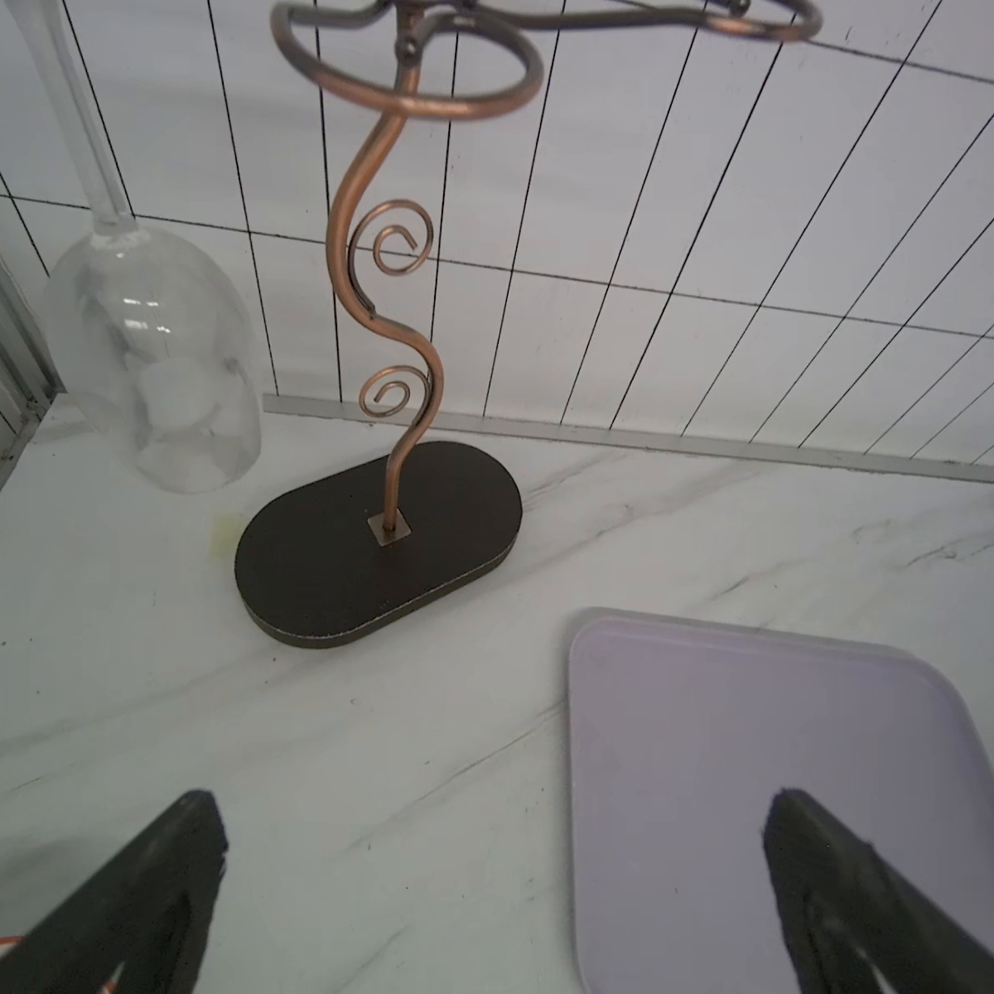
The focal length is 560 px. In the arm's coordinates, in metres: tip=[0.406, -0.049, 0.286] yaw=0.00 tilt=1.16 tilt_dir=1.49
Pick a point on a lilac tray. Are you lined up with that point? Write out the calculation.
Lilac tray: pixel (716, 716)
Spot straight below the gripper: (390, 929)
Error right in the picture ≈ 0.211 m
Error up in the picture ≈ 0.114 m
Picture right, in the arm's axes = (cos(yaw), sin(yaw)) = (cos(0.00), sin(0.00)) = (1.000, 0.000)
Picture up, in the arm's axes = (-sin(yaw), cos(yaw)) = (0.000, 1.000)
Move = error right × picture right + error up × picture up = 0.211 × (1.000, 0.000) + 0.114 × (0.000, 1.000) = (0.211, 0.114) m
New position = tip + move = (0.406, -0.049) + (0.211, 0.114) = (0.617, 0.065) m
Distance to move = √(0.211² + 0.114²) = 0.240 m
Lined up (within 0.02 m)? 0.240 ≥ 0.02, so no
